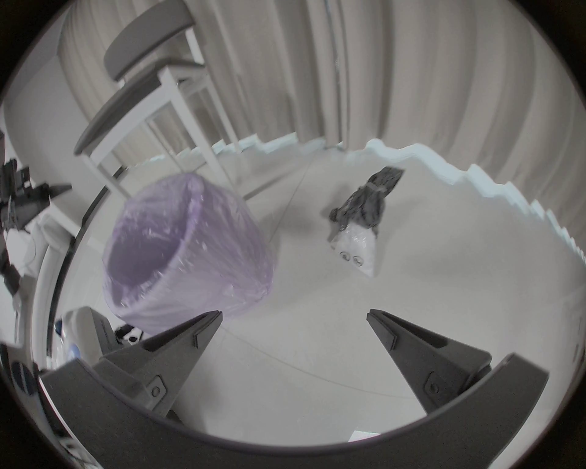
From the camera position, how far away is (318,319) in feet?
0.947

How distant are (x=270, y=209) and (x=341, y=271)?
0.890 ft

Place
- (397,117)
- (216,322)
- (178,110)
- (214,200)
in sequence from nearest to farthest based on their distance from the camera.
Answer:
(216,322) < (214,200) < (178,110) < (397,117)

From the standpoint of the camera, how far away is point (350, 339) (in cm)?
25.5

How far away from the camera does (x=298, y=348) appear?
26.5cm

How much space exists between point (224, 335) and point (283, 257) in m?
0.228

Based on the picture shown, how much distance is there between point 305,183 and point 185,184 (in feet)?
1.192

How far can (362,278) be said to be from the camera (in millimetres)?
310

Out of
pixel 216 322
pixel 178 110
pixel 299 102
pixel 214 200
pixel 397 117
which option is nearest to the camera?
pixel 216 322

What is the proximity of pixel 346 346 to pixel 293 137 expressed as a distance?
80.0 centimetres

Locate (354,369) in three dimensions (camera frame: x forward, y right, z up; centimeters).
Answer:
(22.1, 11.2, -24.3)

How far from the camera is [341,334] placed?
0.866ft

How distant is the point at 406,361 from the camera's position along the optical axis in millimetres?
52

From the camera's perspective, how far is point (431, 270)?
0.911 ft

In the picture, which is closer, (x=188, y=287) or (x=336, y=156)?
(x=188, y=287)

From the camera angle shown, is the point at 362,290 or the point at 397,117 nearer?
the point at 362,290

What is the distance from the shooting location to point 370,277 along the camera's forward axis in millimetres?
308

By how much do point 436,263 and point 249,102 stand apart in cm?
80.4

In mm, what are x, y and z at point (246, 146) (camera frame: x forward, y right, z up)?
(744, -242, 465)

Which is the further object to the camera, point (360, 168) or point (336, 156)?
point (336, 156)

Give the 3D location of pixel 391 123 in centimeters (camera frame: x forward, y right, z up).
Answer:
(39.9, 32.2, 36.8)

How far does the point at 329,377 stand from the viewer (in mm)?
223

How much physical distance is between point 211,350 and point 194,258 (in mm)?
289
